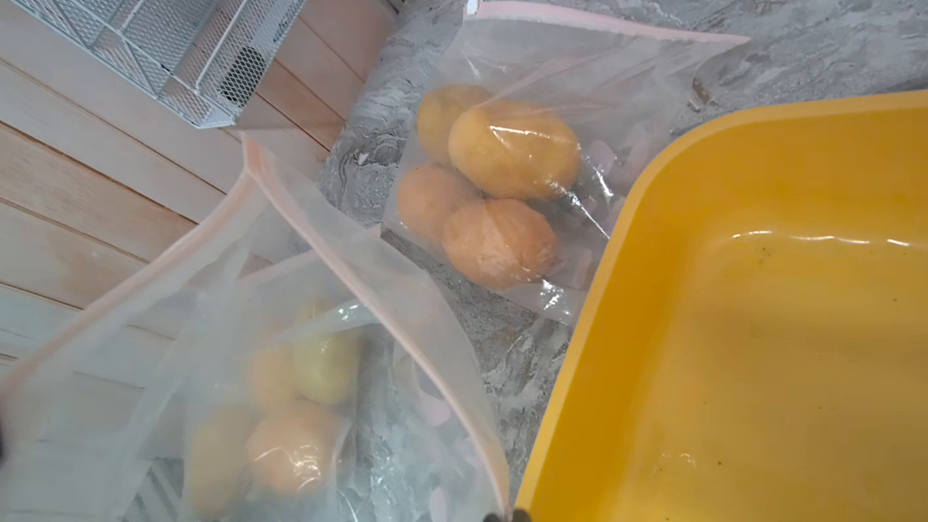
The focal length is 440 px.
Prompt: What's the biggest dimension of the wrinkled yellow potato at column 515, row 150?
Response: About 9.2 centimetres

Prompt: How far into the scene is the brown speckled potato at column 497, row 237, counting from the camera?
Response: About 29.5 centimetres

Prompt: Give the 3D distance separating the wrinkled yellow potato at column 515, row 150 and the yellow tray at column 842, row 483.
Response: About 23.9 centimetres

